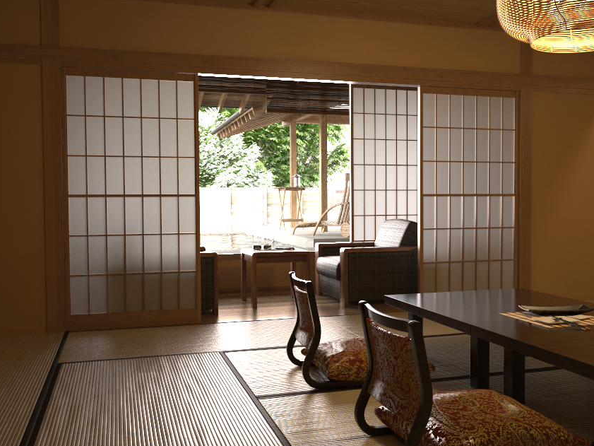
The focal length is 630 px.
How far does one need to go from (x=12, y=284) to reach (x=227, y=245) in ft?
14.5

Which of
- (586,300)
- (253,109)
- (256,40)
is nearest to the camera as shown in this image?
(256,40)

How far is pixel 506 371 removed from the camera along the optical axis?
113 inches

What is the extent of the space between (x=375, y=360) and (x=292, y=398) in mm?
707

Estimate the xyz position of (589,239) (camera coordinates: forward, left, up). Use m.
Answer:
(5.89, -2.77, -0.15)

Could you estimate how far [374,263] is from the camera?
5.67m

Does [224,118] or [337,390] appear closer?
[337,390]

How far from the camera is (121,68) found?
4.68 metres

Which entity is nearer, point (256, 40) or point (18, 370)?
point (18, 370)

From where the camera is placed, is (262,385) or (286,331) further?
(286,331)

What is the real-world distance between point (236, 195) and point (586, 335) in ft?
34.4

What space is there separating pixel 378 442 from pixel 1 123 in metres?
3.52

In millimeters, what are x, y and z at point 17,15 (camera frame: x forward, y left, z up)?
(4479, 1982, 1467)

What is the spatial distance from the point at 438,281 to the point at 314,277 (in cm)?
215

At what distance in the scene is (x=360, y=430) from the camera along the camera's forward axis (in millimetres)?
2575

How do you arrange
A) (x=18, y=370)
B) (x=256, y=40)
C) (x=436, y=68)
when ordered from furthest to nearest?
1. (x=436, y=68)
2. (x=256, y=40)
3. (x=18, y=370)

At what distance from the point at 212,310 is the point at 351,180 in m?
2.44

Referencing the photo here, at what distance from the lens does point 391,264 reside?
225 inches

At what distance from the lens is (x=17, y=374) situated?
349 cm

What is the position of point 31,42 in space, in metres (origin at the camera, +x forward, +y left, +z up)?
(4.51, 1.90, 1.29)

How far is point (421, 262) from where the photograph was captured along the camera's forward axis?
17.8ft

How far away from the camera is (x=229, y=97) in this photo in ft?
26.6

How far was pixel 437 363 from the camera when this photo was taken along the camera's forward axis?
3.62 m
